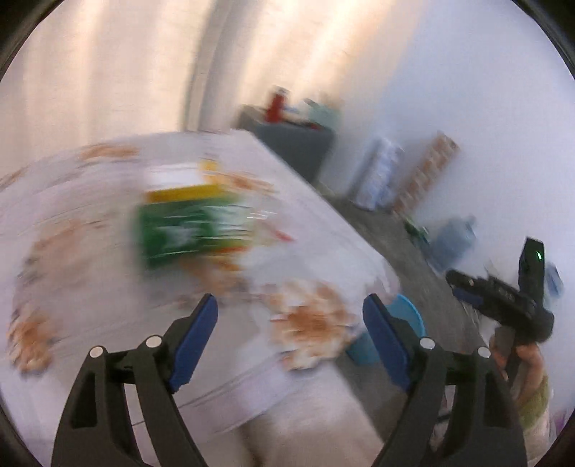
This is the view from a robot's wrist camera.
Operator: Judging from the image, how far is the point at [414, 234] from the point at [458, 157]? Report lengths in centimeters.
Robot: Around 69.2 cm
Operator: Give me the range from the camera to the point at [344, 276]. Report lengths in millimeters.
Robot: Around 307 mm
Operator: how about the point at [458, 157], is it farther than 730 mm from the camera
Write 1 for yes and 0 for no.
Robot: 1
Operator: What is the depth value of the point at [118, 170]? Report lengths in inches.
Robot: Around 11.8 in
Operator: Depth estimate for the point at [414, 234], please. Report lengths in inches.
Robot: Around 58.1 in
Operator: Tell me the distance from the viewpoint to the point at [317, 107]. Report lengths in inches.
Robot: Around 43.1 in
